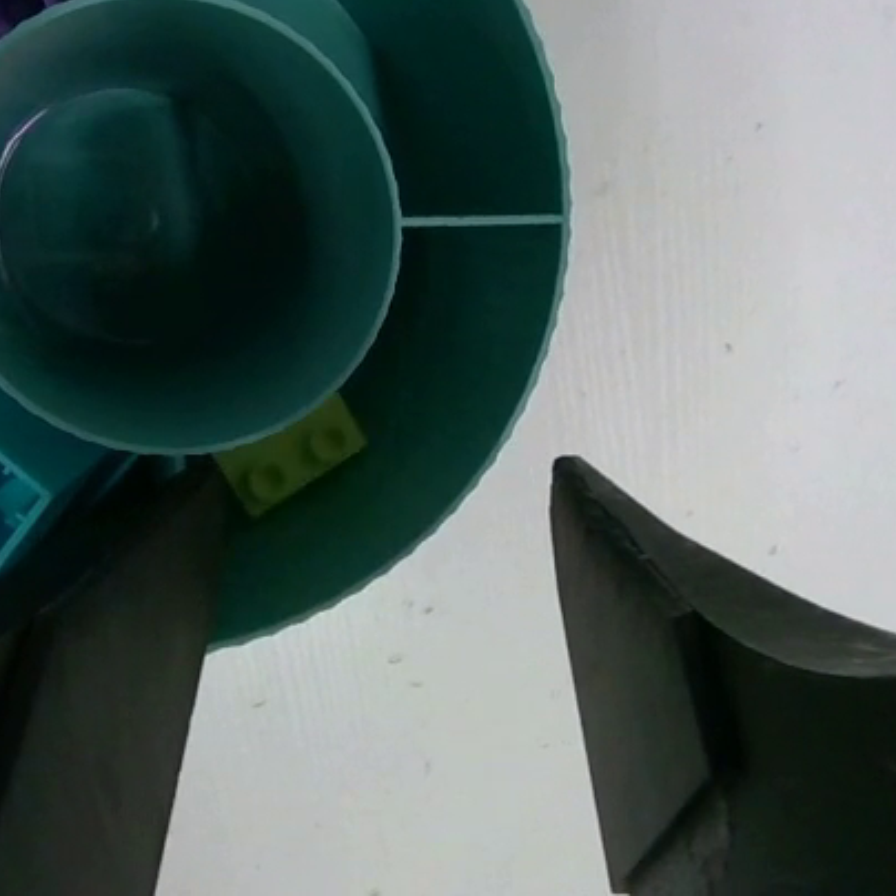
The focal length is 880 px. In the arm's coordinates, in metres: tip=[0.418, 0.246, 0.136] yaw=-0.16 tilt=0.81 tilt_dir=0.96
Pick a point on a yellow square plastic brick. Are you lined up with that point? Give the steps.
Yellow square plastic brick: pixel (271, 469)
Where the gripper would land if lowered vertically: (317, 436)
Offset right in the picture ≈ -0.010 m
Offset up in the picture ≈ -0.006 m
Picture right, in the arm's axes = (cos(yaw), sin(yaw)) = (cos(-0.16), sin(-0.16)) = (0.987, -0.159)
Picture up, in the arm's axes = (-sin(yaw), cos(yaw)) = (0.159, 0.987)
Move = offset right × picture right + offset up × picture up = -0.010 × (0.987, -0.159) + (-0.006) × (0.159, 0.987) = (-0.011, -0.004) m
Goal = tip + move = (0.418, 0.246) + (-0.011, -0.004) = (0.407, 0.242) m
Distance to move = √((-0.011)² + (-0.004)²) = 0.012 m
Lined up (within 0.02 m)? 0.012 < 0.02, so yes
